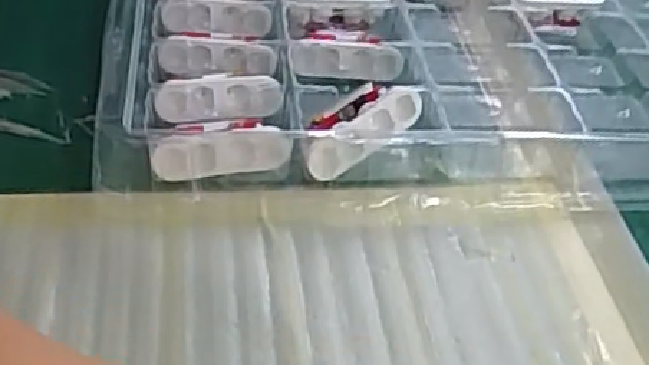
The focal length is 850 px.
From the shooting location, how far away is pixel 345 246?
37.4 centimetres

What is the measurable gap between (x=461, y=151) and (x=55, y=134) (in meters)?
0.202

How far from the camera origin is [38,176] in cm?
39.6

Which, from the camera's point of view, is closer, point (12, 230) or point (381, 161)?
point (12, 230)

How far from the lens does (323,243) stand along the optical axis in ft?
1.226

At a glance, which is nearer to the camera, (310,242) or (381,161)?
(310,242)

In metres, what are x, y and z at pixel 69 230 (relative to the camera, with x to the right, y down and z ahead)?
(-0.112, 0.021, 0.375)

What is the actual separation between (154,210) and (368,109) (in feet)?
0.361

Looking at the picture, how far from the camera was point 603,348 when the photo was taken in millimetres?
336

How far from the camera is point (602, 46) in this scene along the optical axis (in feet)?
1.757

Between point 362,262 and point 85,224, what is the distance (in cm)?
12.3

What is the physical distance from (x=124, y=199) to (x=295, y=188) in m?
0.079

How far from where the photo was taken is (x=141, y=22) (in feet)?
1.472

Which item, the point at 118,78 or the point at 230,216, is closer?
the point at 230,216

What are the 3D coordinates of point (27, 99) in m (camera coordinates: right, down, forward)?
(-0.153, -0.043, 0.443)

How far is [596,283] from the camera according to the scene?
14.55 inches

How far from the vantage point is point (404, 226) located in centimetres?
38.6

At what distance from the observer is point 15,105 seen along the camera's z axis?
437mm

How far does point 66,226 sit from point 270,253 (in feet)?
0.299

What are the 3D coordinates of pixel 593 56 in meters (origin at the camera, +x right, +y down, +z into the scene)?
(0.168, -0.079, 0.523)

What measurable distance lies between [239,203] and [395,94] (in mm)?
91
